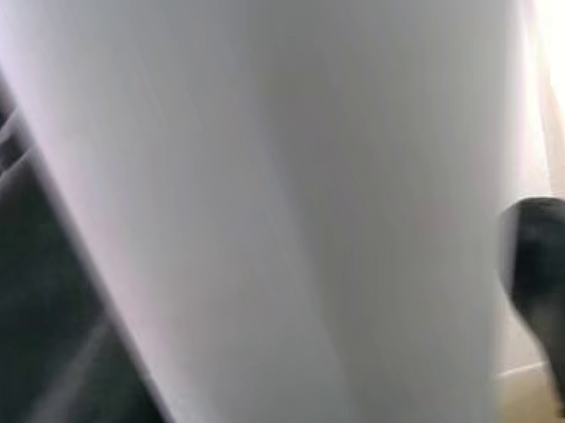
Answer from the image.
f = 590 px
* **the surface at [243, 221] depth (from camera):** 2.5 in.
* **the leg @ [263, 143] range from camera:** 2.3 in.
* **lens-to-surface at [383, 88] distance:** 2.3 in.
